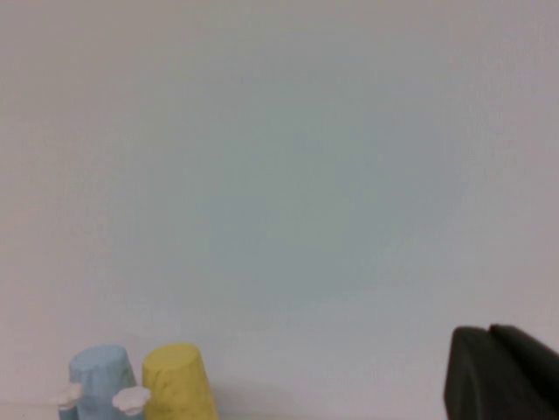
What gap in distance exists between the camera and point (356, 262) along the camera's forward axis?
49.5 cm

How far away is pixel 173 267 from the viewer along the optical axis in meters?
0.540

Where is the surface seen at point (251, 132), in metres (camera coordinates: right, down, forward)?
(-0.019, -0.076, 0.478)

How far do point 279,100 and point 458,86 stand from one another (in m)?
0.147

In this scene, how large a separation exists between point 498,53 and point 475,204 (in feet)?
0.404

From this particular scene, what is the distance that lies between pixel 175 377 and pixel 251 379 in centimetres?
16.0

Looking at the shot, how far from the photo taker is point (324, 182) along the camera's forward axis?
1.562 ft

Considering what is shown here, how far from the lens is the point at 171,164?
19.93 inches

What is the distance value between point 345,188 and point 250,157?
9.2 cm

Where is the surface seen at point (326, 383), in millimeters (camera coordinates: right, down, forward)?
(56, 173, 547)

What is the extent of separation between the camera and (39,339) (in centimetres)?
60.4

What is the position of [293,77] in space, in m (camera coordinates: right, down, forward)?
(0.018, -0.119, 0.454)

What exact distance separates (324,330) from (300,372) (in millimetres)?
58

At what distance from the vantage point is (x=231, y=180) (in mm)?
496

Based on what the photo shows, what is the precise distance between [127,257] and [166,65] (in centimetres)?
20.1

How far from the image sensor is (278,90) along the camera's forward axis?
0.461 metres

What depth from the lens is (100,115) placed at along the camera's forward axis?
507 mm

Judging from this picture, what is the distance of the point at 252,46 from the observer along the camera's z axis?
0.454 meters
